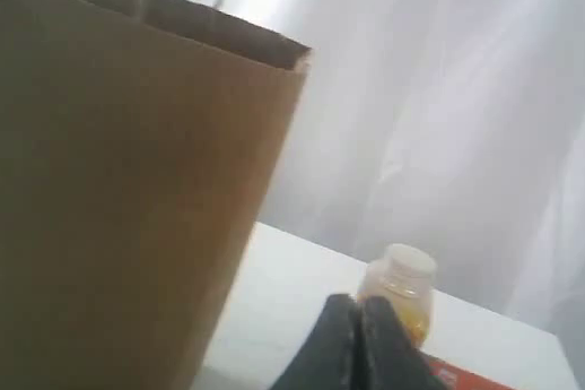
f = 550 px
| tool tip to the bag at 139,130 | 14.6cm |
